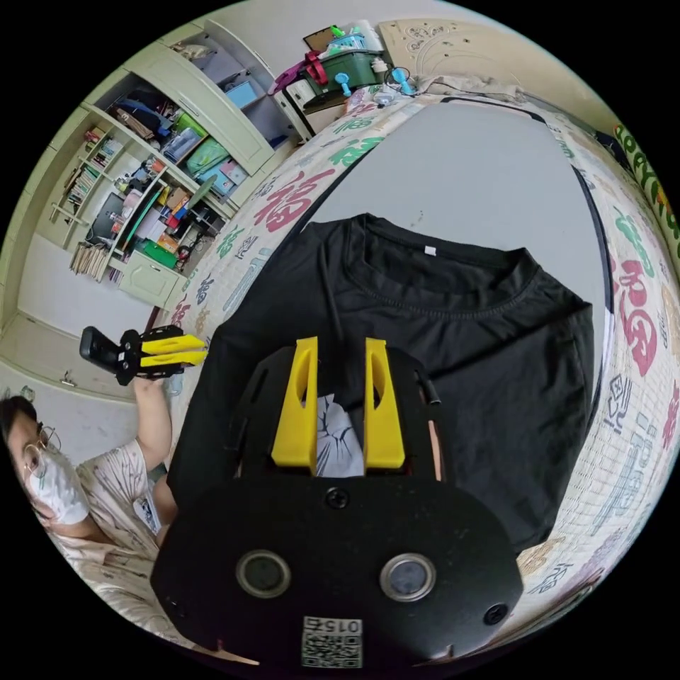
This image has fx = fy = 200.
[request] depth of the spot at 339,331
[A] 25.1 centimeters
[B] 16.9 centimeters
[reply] [A] 25.1 centimeters
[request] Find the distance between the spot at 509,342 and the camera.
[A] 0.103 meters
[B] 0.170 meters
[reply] [B] 0.170 meters
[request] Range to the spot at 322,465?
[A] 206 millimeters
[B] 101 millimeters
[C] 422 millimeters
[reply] [A] 206 millimeters
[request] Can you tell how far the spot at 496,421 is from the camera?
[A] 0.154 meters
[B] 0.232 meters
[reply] [A] 0.154 meters
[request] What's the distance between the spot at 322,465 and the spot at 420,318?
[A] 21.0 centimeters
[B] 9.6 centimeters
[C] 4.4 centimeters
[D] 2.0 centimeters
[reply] [A] 21.0 centimeters
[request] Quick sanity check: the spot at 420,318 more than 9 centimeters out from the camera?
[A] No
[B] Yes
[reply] [B] Yes
